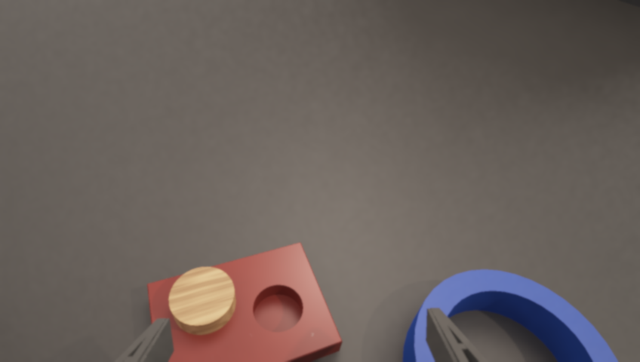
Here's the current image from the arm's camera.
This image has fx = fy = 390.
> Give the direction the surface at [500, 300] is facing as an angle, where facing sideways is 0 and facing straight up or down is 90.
Roughly 0°
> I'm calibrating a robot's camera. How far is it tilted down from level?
Roughly 46°
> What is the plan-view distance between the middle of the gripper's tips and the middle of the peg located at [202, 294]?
Roughly 5.5 cm
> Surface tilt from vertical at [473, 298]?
Roughly 0°
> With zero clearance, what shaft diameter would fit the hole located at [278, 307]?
Roughly 2.7 cm
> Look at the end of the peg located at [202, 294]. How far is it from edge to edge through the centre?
Roughly 3.2 cm
